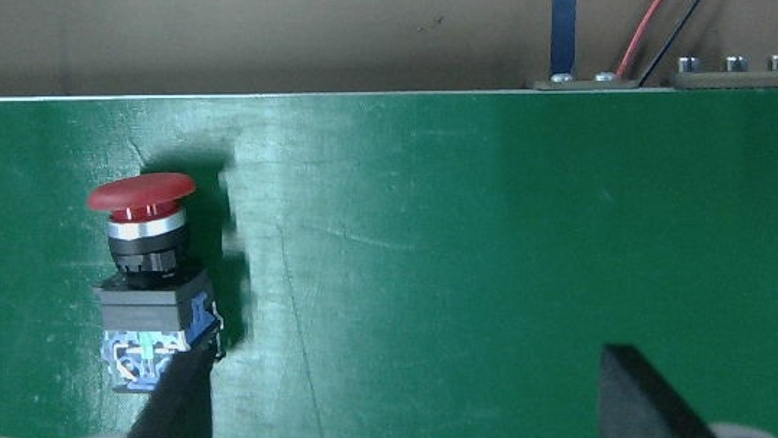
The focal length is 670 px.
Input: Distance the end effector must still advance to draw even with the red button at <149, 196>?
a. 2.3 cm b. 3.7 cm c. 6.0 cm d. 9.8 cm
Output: d. 9.8 cm
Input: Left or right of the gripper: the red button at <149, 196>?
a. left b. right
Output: a. left
